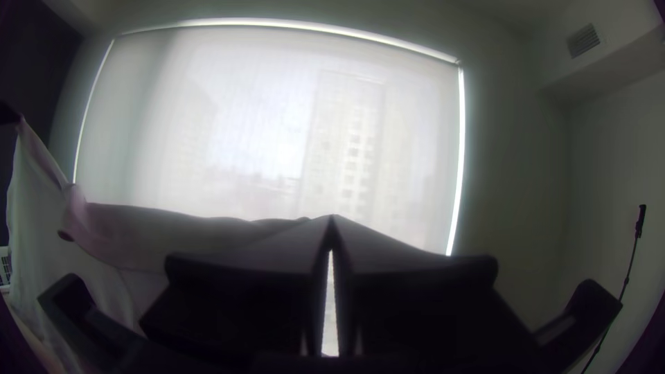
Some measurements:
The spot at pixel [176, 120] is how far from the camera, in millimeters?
790 millimeters
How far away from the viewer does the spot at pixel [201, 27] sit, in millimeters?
825 millimeters
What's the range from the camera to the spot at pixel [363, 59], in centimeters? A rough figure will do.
85 centimeters
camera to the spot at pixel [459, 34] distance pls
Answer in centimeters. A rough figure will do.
86 centimeters
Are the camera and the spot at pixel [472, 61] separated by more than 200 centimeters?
no
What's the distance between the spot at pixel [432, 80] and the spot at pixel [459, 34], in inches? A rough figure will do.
12 inches
